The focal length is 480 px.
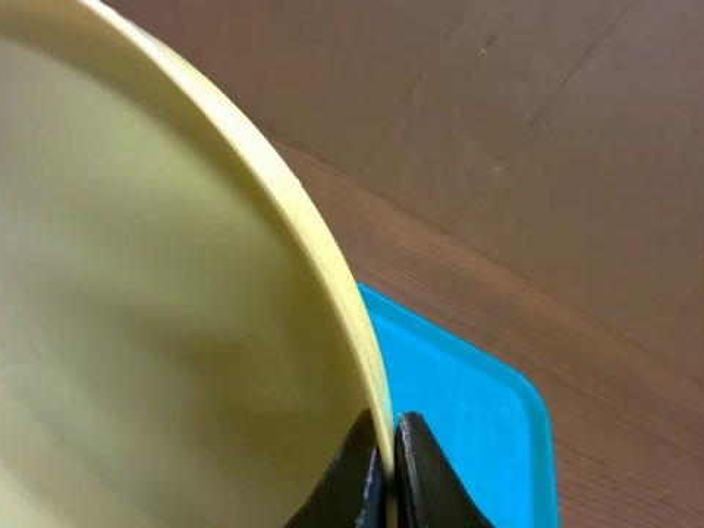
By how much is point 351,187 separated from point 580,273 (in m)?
0.348

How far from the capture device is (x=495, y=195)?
62.3 centimetres

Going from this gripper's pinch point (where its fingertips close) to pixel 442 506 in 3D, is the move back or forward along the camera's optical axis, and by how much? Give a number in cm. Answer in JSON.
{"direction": "back", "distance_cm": 3.7}

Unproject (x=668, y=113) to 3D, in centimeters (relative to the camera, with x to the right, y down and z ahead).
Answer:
(36.0, -17.1, 51.0)

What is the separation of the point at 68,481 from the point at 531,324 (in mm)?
567

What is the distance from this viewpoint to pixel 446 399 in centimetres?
45.1

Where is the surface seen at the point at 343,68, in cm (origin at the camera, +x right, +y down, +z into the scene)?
(-0.9, -23.7, 57.5)

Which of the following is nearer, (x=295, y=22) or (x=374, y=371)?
(x=374, y=371)

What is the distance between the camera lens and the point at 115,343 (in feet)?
0.421

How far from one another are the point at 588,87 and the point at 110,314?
55.4 cm

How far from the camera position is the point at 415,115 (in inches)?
23.09

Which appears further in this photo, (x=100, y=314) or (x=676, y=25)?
(x=676, y=25)

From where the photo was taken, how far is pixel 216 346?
115 millimetres

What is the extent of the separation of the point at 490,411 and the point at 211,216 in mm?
431

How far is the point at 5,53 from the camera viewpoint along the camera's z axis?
0.105 metres

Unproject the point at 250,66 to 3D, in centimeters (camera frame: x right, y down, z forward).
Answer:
(-12.6, -24.7, 60.4)

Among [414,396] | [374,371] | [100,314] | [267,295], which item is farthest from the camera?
[414,396]

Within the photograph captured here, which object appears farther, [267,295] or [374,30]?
[374,30]

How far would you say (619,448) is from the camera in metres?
0.523

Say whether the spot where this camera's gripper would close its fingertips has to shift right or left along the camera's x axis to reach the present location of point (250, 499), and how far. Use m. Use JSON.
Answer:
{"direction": "left", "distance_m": 0.033}

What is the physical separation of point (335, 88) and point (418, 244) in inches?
8.71

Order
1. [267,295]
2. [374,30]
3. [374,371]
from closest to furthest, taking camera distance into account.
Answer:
[374,371] → [267,295] → [374,30]

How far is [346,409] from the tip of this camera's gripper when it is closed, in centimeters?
1.1

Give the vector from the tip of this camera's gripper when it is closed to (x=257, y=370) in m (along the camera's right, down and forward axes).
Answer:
(-0.029, -0.010, 0.017)

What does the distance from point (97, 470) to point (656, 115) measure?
608 millimetres

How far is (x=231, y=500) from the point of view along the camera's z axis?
0.408 feet

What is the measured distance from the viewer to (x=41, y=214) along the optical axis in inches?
4.85
